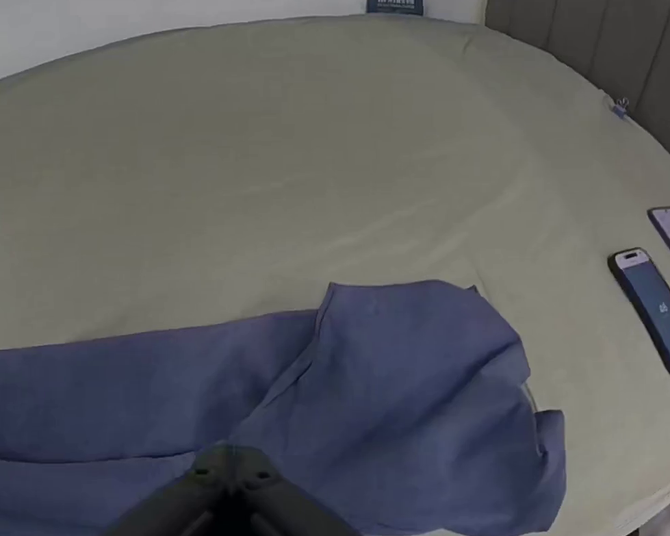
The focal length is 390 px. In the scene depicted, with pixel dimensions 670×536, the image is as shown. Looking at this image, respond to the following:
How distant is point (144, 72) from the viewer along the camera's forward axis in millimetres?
651

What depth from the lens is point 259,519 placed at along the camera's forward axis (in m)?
0.071

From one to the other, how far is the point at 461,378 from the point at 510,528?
0.091 meters

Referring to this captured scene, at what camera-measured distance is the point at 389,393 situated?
215mm

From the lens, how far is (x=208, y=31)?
85.0 cm

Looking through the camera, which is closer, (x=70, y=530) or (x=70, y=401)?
(x=70, y=530)

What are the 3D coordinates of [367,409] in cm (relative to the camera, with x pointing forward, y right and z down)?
(21.3, 2.1, 7.9)

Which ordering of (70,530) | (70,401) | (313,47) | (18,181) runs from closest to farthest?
(70,530) → (70,401) → (18,181) → (313,47)

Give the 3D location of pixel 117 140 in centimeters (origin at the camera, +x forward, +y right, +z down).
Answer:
(46.4, -29.5, -18.4)

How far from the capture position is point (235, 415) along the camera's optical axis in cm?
22.2

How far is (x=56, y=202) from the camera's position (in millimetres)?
371

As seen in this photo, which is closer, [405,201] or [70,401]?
[70,401]

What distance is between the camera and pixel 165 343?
0.246 metres

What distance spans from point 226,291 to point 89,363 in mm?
124

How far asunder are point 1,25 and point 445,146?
1.241 meters

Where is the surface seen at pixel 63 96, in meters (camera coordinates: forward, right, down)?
(0.597, -0.523, -0.360)

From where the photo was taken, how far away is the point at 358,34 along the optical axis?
80.4cm

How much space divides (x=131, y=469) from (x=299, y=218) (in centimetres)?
26.4

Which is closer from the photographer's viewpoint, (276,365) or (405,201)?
(276,365)

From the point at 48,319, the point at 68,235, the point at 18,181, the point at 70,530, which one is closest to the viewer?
the point at 70,530

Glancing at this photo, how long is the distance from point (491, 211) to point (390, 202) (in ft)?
0.372

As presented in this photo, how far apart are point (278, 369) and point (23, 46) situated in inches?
48.87

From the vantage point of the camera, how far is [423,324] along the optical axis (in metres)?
0.235
